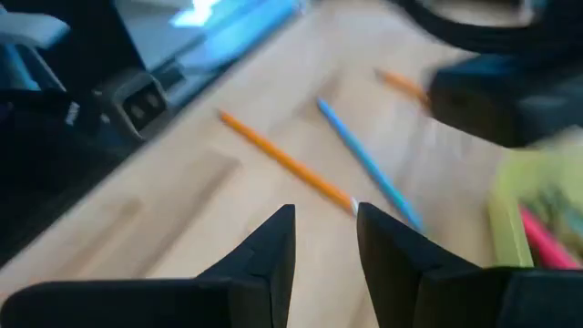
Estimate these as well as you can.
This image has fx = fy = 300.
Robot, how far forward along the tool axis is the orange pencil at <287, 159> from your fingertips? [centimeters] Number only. 13.7
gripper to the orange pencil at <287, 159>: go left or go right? left
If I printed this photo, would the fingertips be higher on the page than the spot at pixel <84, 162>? no
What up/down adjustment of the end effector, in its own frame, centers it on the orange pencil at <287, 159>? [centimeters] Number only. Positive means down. 2.6
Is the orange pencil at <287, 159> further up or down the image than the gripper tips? up
